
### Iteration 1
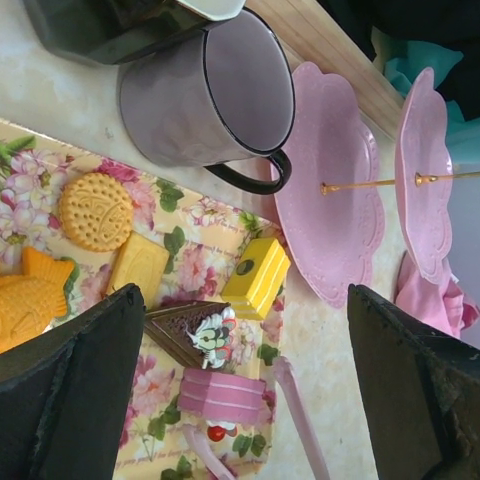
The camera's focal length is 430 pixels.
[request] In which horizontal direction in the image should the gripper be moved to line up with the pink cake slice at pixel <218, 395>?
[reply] left
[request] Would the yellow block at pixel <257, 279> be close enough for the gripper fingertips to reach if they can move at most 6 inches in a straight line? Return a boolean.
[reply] false
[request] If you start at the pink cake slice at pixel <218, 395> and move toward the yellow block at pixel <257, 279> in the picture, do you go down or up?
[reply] up
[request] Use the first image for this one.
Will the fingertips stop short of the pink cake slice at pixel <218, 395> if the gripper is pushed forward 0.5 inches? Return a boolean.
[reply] true

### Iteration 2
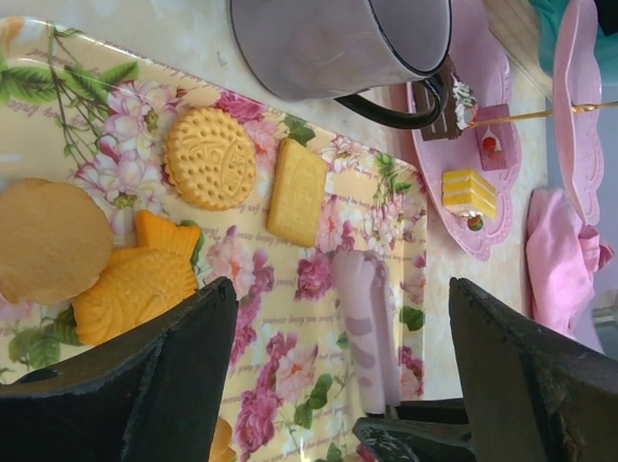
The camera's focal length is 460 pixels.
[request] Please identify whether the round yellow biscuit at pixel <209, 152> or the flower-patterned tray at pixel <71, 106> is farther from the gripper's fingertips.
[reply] flower-patterned tray
